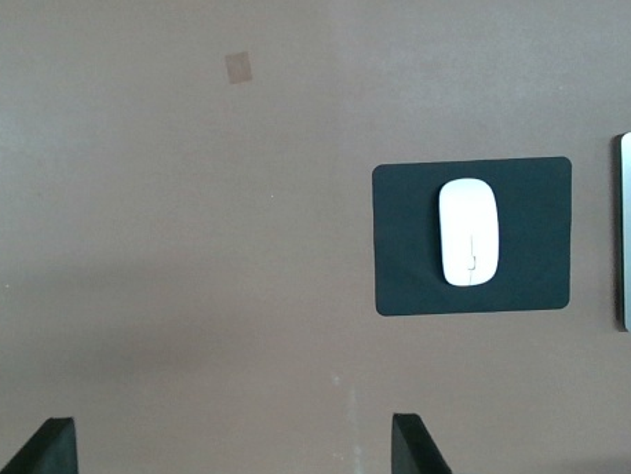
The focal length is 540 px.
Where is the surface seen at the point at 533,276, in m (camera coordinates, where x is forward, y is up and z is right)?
(0.588, -0.041, 0.231)

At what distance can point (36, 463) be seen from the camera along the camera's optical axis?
121mm

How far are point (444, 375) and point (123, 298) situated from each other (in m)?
0.360

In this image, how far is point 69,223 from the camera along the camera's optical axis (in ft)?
1.818

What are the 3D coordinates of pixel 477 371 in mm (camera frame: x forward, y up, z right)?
(600, -146, 175)

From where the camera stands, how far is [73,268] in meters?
0.561

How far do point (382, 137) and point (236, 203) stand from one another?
6.58 inches

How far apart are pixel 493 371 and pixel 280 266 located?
10.22 inches

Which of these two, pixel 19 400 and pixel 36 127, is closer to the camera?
pixel 36 127

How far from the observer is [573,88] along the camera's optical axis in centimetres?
56.3

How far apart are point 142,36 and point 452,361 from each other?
1.565 feet

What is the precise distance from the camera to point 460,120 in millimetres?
561

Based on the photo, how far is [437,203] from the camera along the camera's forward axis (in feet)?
1.877

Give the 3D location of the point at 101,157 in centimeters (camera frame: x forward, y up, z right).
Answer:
(54.6, 8.4, -22.7)

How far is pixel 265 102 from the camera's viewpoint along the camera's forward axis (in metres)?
0.548

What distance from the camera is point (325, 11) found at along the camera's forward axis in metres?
0.538

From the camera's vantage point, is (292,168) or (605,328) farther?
(605,328)

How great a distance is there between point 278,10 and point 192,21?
0.294 ft

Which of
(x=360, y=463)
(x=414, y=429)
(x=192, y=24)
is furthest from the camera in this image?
(x=360, y=463)

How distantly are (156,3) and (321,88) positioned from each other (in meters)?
0.191

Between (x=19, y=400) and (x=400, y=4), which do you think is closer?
(x=400, y=4)

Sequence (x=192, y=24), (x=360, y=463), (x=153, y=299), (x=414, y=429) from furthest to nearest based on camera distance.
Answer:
(x=360, y=463) > (x=153, y=299) > (x=192, y=24) > (x=414, y=429)

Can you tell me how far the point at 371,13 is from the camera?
0.541m
